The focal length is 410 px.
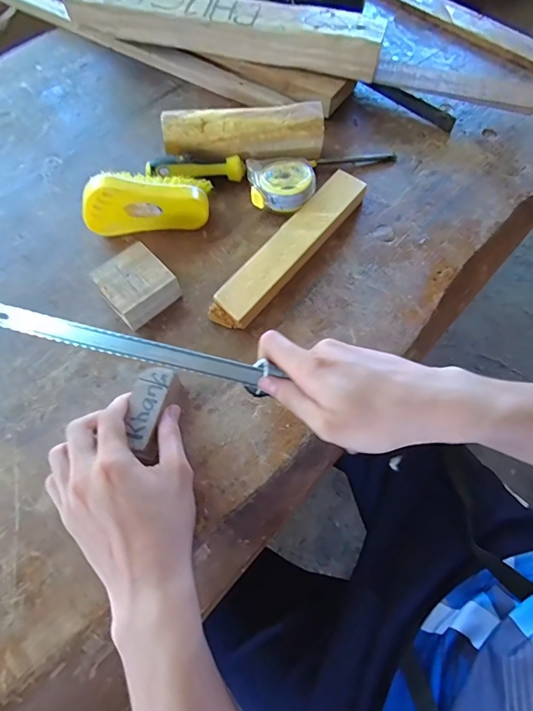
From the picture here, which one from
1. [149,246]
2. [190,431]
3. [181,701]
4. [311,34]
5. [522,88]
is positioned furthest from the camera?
[522,88]

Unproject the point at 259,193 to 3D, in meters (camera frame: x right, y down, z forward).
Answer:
(-0.007, -0.171, 0.437)

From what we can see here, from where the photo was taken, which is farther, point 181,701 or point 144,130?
point 144,130

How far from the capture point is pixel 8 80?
21.40 inches

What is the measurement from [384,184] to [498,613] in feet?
1.498

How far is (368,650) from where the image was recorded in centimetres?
42.0

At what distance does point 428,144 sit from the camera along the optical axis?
510 mm

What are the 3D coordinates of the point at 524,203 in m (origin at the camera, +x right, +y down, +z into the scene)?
(0.295, -0.173, 0.472)

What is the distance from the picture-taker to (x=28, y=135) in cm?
50.4

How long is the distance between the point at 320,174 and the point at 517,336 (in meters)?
0.961

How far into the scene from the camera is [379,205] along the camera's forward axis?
0.467 m

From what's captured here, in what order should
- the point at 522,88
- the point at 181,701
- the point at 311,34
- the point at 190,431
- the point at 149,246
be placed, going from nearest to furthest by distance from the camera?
1. the point at 181,701
2. the point at 190,431
3. the point at 149,246
4. the point at 311,34
5. the point at 522,88

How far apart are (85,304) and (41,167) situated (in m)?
0.206

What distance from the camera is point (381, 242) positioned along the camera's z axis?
1.455ft

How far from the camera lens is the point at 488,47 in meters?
0.594

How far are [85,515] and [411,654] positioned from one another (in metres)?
0.341

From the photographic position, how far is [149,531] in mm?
273

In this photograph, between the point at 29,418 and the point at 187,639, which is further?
the point at 29,418

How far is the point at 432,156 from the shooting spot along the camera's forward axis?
499 millimetres

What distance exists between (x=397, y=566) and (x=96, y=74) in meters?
0.730

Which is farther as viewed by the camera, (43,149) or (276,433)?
(43,149)

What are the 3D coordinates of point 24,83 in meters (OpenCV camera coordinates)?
(-0.317, -0.357, 0.543)
